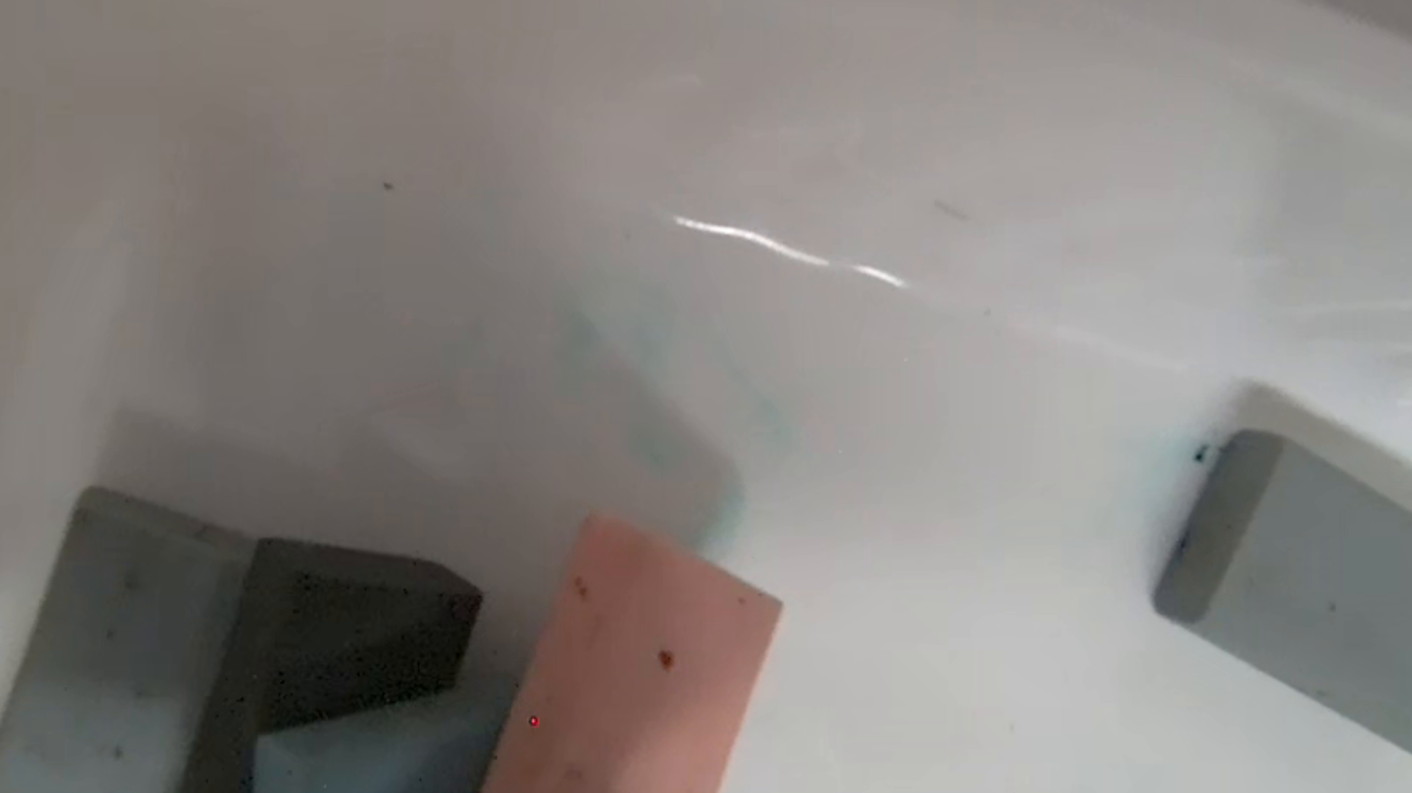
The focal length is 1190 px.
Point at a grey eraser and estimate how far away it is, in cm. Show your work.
Location: (1312, 573)
Edge pixels: (1297, 688), (1399, 505)
Size in pixels = sqrt((1399 - 1297)^2 + (688 - 505)^2) = 210 px
True size: about 2.4 cm
Distance = focal length * true size / size in pixels = 1190 * 2.4 / 210 = 13.6 cm
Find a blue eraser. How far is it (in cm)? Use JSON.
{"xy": [360, 786], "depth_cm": 11.5}
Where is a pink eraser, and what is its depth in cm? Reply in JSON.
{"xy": [630, 705], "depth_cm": 11.9}
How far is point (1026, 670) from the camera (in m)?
0.149
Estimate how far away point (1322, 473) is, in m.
0.144
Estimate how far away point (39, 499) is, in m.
0.130
